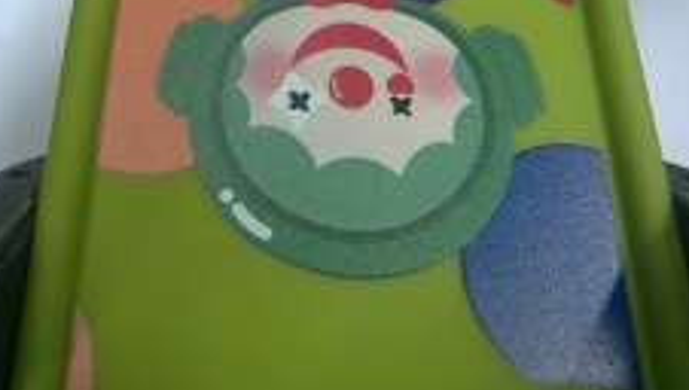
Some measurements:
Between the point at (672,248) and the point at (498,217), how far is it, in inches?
Measured point to point, the point at (498,217) and the point at (672,248) are 0.7 in apart.

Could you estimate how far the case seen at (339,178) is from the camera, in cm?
The distance from the camera to the case seen at (339,178) is 7.2 cm.

